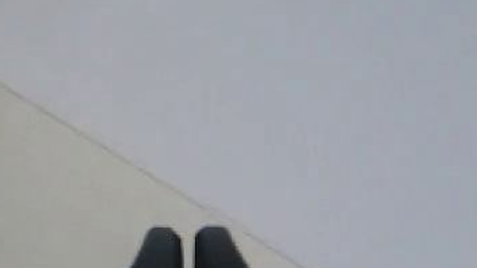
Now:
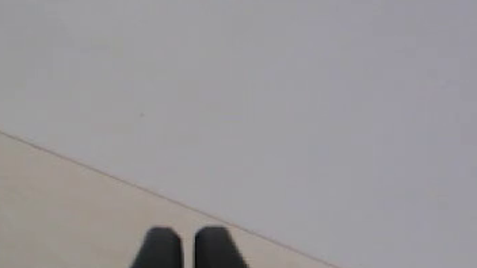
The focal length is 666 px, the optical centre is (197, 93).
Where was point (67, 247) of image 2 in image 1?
[56, 220]
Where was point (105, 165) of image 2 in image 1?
[106, 142]
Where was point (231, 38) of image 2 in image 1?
[258, 42]
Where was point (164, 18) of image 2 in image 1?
[193, 10]
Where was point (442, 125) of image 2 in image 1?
[458, 164]
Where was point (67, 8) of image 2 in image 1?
out of view
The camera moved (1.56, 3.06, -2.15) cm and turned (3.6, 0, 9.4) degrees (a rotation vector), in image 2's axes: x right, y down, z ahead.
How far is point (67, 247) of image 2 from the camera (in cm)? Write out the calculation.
Match in image 1: (56, 220)
Lens distortion: small
With the camera's turn undone = (56, 220) rotated by (-3.6, 0, -9.4) degrees = (80, 286)
Disparity in y = 286 - 247 = 39 px
Pixels from centre = 286 - 93 = 193 px
Depth = (focal length * move down - pixels from centre * move ahead) / disparity = (666 * 3.06 - 193 * (-2.15)) / 39 = (2037.96 - (-414.95)) / 39 = 2452.91 / 39 = 62.9 cm
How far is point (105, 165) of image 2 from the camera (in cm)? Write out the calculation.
Match in image 1: (106, 142)
Lens distortion: small
With the camera's turn undone = (106, 142) rotated by (-3.6, 0, -9.4) degrees = (118, 198)
Disparity in y = 198 - 165 = 33 px
Pixels from centre = 198 - 93 = 105 px
Depth = (focal length * move down - pixels from centre * move ahead) / disparity = (666 * 3.06 - 105 * (-2.15)) / 33 = (2037.96 - (-225.75)) / 33 = 2263.71 / 33 = 68.6 cm
